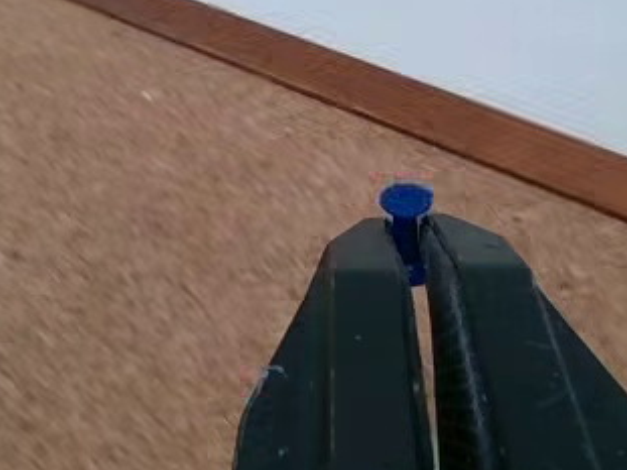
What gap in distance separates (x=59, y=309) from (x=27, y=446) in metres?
0.03

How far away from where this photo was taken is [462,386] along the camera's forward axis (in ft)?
0.23

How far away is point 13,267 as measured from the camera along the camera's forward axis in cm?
16.7

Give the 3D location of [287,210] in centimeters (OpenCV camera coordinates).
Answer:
(-0.6, -0.6, 17.4)

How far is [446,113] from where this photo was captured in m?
0.19

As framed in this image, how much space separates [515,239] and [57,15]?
14.6cm

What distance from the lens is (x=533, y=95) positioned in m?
0.21

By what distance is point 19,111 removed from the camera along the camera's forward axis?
19.8 cm

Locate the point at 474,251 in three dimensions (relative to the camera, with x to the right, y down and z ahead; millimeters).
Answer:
(17, 2, 84)

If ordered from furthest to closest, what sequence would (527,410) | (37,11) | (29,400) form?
(37,11) → (29,400) → (527,410)

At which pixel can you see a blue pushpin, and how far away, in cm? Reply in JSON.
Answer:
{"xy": [404, 208], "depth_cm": 10.7}

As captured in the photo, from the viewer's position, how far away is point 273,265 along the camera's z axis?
0.16m

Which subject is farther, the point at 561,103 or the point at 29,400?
the point at 561,103

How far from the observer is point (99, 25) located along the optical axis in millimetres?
223

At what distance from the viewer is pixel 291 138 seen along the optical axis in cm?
18.9

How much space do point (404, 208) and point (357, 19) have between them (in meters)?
0.14

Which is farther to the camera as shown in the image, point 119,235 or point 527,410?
point 119,235
